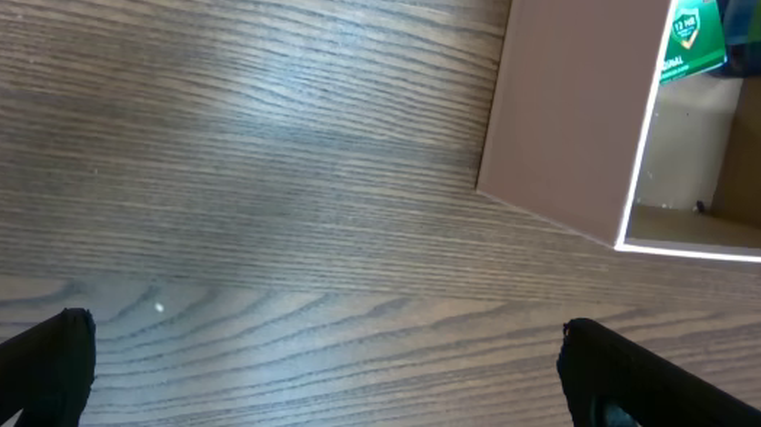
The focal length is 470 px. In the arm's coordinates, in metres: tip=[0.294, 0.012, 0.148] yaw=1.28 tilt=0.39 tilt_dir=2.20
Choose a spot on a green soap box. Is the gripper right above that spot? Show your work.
Green soap box: at (696, 50)
Going straight down, the gripper lands at: (256, 186)
Offset right in the picture ≈ 0.243 m
Offset up in the picture ≈ 0.076 m
Picture right, in the arm's axes = (cos(yaw), sin(yaw)) = (cos(1.28), sin(1.28)) = (0.287, 0.958)
Picture up, in the arm's axes = (-sin(yaw), cos(yaw)) = (-0.958, 0.287)
Move = offset right × picture right + offset up × picture up = 0.243 × (0.287, 0.958) + 0.076 × (-0.958, 0.287) = (-0.003, 0.255) m
New position = tip + move = (0.294, 0.012) + (-0.003, 0.255) = (0.291, 0.267) m
Distance to move = √((-0.003)² + 0.255²) = 0.255 m
Lined up (within 0.02 m)? 0.255 ≥ 0.02, so no
